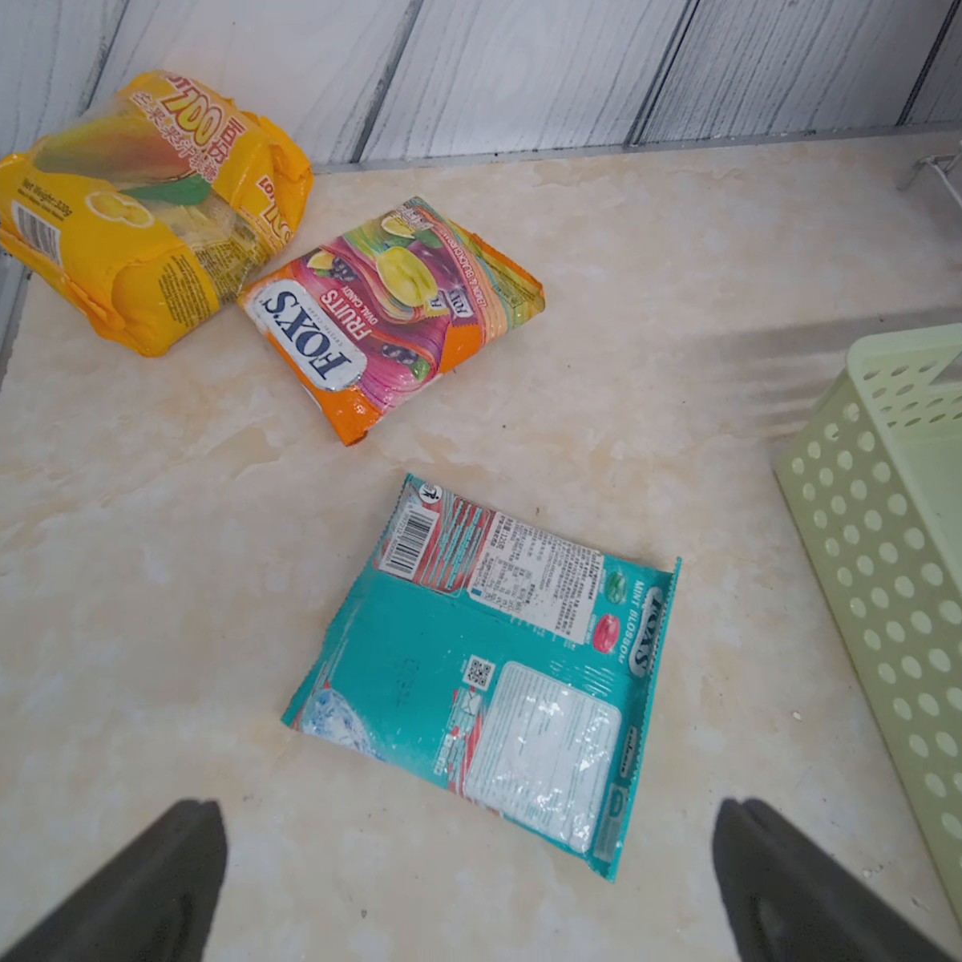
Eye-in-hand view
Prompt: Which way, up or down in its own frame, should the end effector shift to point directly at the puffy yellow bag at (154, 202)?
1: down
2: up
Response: 2

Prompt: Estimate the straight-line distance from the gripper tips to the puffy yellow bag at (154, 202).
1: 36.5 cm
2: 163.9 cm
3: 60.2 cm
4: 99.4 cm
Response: 1

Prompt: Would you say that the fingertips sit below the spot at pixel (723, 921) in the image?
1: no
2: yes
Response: 1

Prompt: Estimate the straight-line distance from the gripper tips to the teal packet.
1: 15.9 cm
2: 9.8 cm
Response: 1

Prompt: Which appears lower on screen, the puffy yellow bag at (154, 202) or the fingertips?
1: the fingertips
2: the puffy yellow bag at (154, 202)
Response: 1

